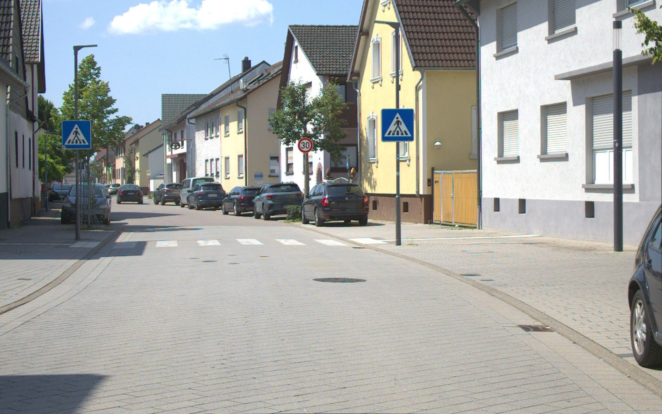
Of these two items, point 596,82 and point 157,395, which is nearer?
point 157,395

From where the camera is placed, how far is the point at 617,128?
26.1 m

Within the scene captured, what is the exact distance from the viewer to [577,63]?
91.5 ft

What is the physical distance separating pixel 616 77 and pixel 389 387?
1859cm

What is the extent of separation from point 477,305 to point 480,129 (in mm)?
25620

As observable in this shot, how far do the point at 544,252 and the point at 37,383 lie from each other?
15.2 metres

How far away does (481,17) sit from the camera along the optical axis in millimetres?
34415

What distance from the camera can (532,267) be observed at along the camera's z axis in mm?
19441

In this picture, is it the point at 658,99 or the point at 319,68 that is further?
the point at 319,68

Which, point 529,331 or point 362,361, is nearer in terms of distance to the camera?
point 362,361

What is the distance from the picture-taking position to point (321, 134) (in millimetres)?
45844

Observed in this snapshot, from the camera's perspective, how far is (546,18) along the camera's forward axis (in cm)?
2988

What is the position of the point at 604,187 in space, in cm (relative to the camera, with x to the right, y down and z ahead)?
(616, -34, 2643)

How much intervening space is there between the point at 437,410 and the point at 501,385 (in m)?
1.15

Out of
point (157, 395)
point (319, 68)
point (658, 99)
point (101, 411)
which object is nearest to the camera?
point (101, 411)

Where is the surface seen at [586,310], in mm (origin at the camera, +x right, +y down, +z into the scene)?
(2907, 1210, 13335)

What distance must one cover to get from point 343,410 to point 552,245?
18.0 m

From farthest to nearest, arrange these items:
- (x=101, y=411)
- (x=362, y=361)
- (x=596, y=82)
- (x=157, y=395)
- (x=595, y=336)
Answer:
(x=596, y=82)
(x=595, y=336)
(x=362, y=361)
(x=157, y=395)
(x=101, y=411)

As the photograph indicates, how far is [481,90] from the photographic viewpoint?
39307 millimetres

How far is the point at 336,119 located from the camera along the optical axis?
47.2m

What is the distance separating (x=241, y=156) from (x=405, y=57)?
3509cm

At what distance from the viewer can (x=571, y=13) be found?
1126 inches

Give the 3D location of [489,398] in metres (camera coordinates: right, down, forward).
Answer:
(1.12, 1.36, 8.26)
